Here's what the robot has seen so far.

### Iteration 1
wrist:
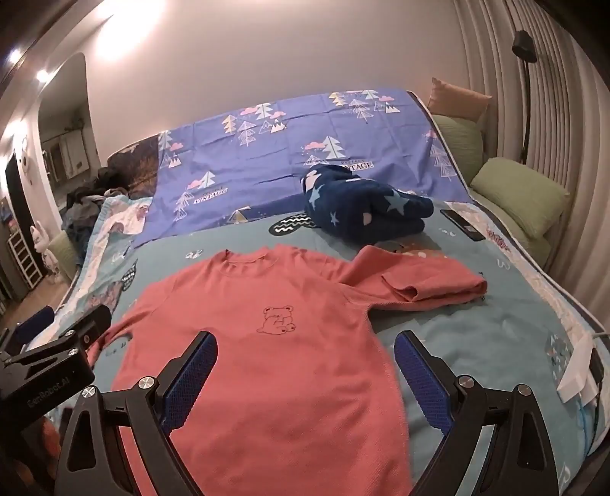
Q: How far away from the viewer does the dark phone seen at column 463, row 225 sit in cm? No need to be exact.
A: 55
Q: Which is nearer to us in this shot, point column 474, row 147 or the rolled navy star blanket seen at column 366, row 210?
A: rolled navy star blanket seen at column 366, row 210
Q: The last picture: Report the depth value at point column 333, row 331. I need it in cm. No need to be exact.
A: 27
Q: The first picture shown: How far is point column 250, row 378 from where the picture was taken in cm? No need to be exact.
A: 23

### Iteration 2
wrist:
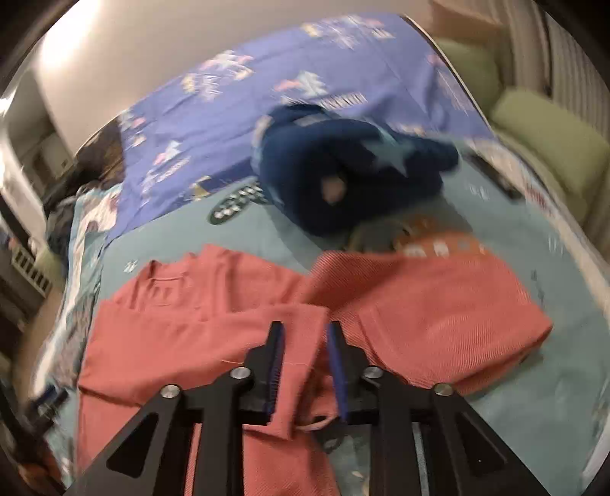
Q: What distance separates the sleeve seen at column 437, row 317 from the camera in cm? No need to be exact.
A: 16
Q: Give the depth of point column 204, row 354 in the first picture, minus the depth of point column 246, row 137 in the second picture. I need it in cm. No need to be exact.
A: -50
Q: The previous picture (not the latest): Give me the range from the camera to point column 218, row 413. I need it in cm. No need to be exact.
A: 19
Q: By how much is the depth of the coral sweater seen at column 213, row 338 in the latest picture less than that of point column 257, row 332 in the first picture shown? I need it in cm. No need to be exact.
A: 10
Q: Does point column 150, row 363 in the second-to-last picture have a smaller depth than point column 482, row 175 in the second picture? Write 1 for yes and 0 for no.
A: 1
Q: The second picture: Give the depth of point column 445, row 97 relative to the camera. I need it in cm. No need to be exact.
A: 53
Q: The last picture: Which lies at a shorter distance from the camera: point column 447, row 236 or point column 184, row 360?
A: point column 184, row 360
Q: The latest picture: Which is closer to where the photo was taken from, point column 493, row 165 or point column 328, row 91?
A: point column 493, row 165
